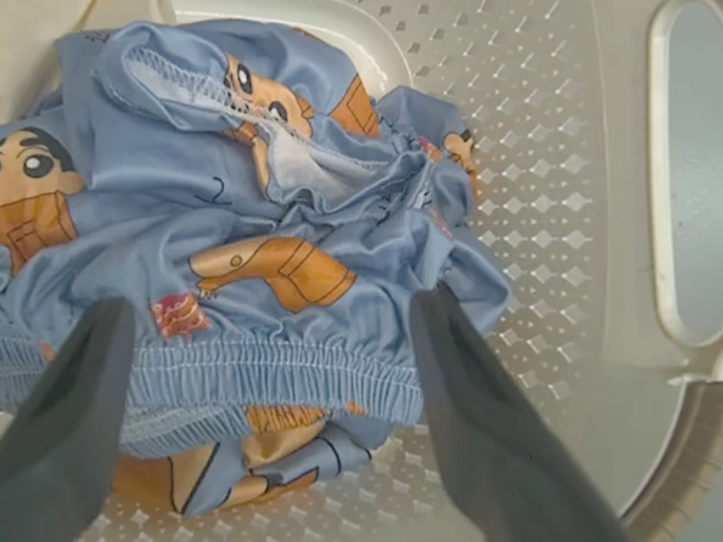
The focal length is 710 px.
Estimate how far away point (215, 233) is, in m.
0.17
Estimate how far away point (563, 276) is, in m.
0.21
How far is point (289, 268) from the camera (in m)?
0.17
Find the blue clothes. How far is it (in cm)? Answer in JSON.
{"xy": [207, 234], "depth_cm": 17.0}
